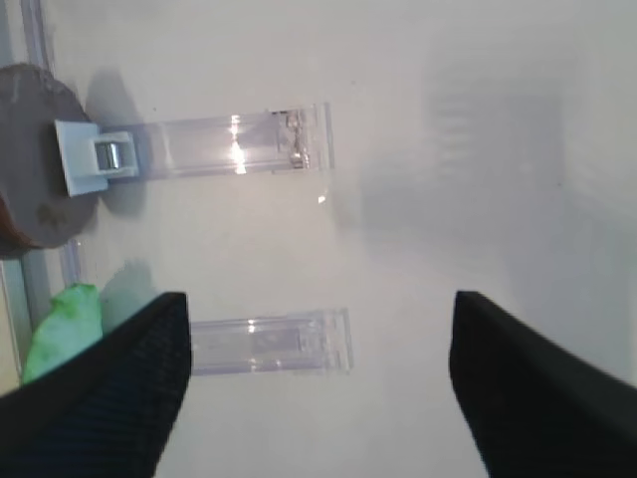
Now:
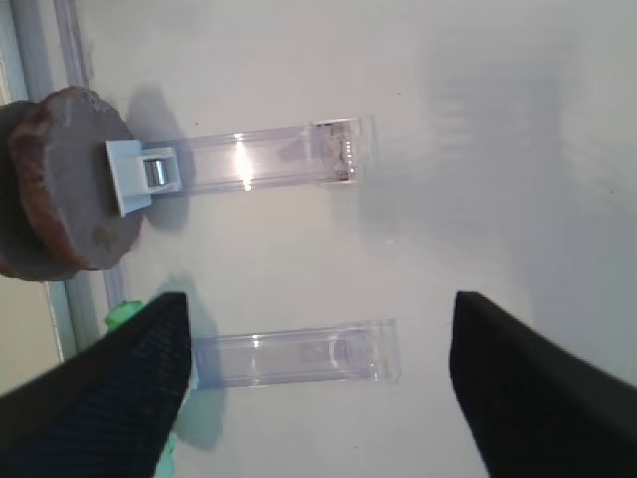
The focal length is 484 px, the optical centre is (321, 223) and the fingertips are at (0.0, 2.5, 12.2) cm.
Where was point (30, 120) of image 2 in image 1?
out of view
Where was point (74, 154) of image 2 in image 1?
[21, 132]
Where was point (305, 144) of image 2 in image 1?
[260, 131]
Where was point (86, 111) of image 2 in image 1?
[37, 89]
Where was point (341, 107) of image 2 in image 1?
[297, 95]
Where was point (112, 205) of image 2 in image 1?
[61, 185]
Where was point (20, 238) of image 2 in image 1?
out of view
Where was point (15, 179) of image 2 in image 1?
out of view
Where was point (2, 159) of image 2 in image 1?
out of view
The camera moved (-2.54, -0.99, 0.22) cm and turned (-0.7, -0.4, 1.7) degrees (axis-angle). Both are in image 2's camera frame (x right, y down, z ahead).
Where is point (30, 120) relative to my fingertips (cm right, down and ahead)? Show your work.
Same point in image 1: out of view, so can't triangulate
Depth ~ 20.6 cm
Right of the camera ~ -12.2 cm
Down from the camera ~ -4.3 cm
Offset = (right, down, depth) - fingertips = (-12.2, -4.3, 20.6) - (0.0, 2.5, 12.2) = (-12.2, -6.8, 8.4) cm
Between the fingers? no
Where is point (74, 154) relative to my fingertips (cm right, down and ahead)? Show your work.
Same point in image 1: (21, 132)
Lens distortion: small
Corrected for the turn = (21, 132) rotated by (0.7, 0.4, -1.7) degrees = (22, 135)
Parallax in x = 22 - 74 = -52 px
Pixels from centre = 22 - 321 = -299 px
Depth = (focal length * move right - pixels from centre * move ahead) / parallax = (484 * (-2.54) - (-299) * 0.22) / (-52) = (-1229.36 - (-65.78)) / (-52) = -1163.58 / (-52) = 22.4 cm
Right of the camera = (x - centre x) * depth / focal length = (74 - 321) * 22.4 / 484 = -11.4 cm
Down from the camera = (y - centre y) * depth / focal length = (154 - 223) * 22.4 / 484 = -3.2 cm
Offset = (right, down, depth) - fingertips = (-11.4, -3.2, 22.4) - (0.0, 2.5, 12.2) = (-11.4, -5.7, 10.2) cm
Between the fingers? no
